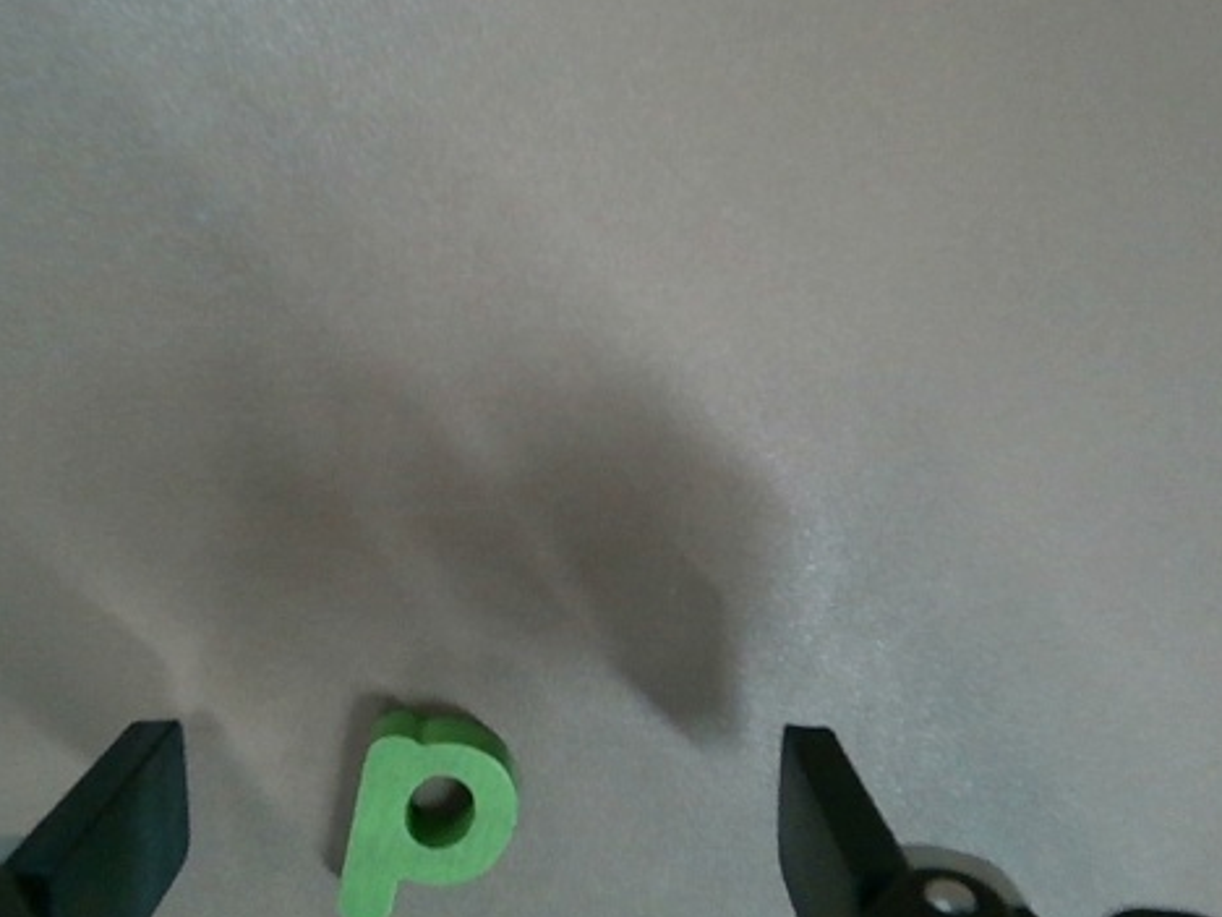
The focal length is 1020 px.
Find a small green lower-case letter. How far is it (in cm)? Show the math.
Location: (400, 839)
Endpoints: (356, 811), (507, 841)
Apparent span = √((507 − 356)² + (841 − 811)²) = 154 px
Physical span ≈ 2.4 cm
Depth = focal length × physical span ÷ apparent span = 1020 × 2.4 ÷ 154 = 15.9 cm
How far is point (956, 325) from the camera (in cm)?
15.5
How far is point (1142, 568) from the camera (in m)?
0.165
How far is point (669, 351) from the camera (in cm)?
15.2
